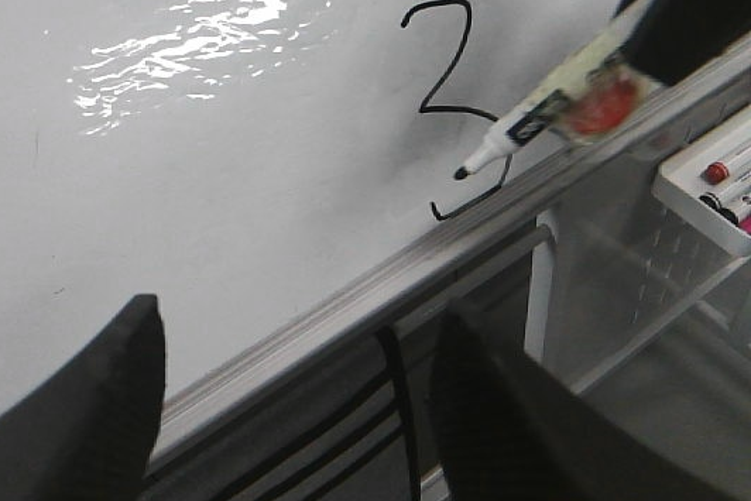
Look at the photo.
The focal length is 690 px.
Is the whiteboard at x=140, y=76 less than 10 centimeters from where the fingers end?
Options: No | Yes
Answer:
No
